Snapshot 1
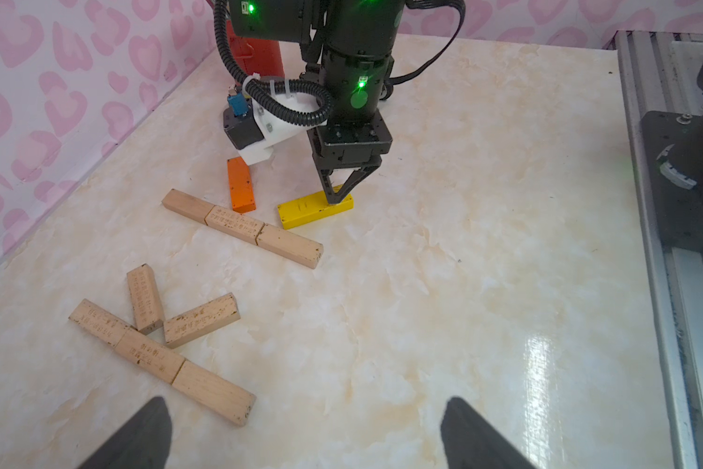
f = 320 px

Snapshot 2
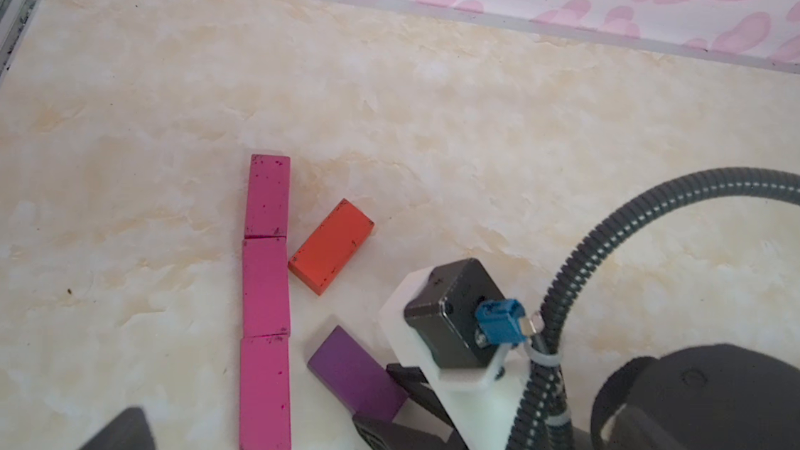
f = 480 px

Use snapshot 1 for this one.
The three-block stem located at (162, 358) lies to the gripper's left.
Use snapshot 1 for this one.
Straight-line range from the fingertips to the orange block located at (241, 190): fourteen inches.
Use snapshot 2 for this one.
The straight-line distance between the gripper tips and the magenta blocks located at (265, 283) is nine inches.
